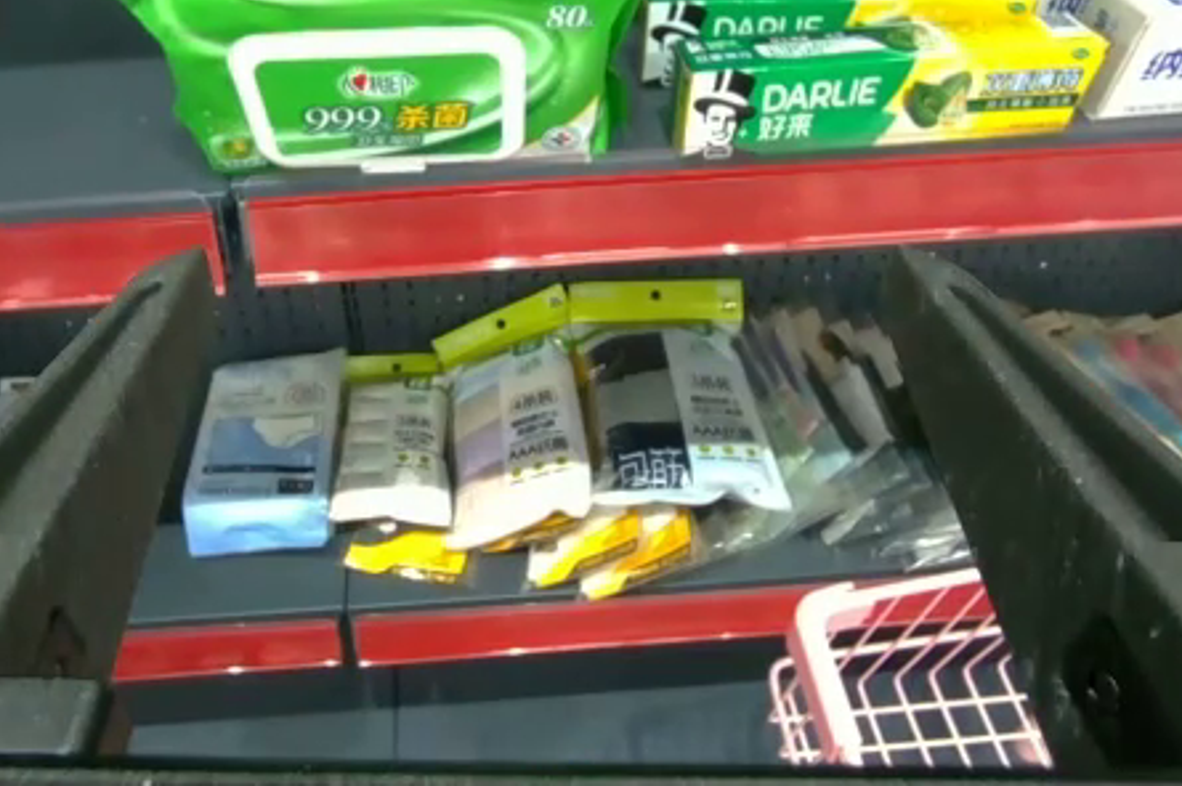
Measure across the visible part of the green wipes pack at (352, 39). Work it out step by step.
Physical size ≈ 17.9 cm
Edge pixels: (165, 50), (629, 23)
Size in the image = sqrt((629 - 165)^2 + (50 - 23)^2) = 465 px
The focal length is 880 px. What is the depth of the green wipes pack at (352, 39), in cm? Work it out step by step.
Depth = focal length * physical size / size in the image = 880 * 17.9 / 465 = 33.9 cm
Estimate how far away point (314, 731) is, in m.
0.984
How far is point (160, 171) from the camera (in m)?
0.414
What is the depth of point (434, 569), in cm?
70.8
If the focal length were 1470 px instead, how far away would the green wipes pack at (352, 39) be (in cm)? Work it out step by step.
Depth = focal length * physical size / size in the image = 1470 * 17.9 / 465 = 56.6 cm
